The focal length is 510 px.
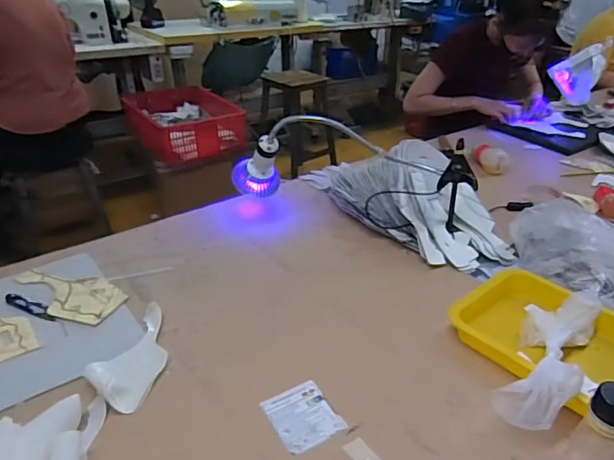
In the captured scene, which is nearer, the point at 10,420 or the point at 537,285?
the point at 10,420

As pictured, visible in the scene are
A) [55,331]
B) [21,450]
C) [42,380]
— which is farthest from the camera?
[55,331]

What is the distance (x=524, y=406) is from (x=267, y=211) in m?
0.62

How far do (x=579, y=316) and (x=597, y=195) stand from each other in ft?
1.81

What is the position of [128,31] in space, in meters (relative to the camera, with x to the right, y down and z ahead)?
(-0.788, -0.893, 2.431)

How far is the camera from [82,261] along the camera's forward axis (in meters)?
0.88

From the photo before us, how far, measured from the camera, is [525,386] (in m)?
0.57

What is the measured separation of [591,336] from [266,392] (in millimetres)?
461

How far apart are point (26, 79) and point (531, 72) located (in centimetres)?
168.6

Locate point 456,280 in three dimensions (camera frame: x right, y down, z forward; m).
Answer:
(0.249, 0.084, 0.828)

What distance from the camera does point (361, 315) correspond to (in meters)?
0.76

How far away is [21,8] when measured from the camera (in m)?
1.73

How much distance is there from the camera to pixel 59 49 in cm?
188.7

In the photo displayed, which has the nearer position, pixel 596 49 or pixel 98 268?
pixel 98 268

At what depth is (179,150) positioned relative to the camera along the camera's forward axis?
2.14 metres

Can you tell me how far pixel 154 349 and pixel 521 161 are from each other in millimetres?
1038

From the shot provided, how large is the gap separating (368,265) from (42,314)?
19.38 inches

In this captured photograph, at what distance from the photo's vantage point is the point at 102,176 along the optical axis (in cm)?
216.2

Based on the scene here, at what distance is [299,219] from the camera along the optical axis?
1020 mm

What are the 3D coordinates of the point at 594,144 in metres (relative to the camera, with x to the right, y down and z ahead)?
(0.813, -0.243, 1.365)

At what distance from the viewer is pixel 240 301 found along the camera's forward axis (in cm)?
79.9

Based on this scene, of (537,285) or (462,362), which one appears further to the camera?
(537,285)

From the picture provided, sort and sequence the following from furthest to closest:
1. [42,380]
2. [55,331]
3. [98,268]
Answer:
[98,268]
[55,331]
[42,380]
